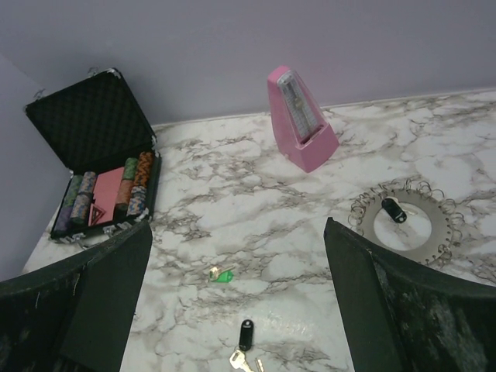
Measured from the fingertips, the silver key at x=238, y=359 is 42cm away.
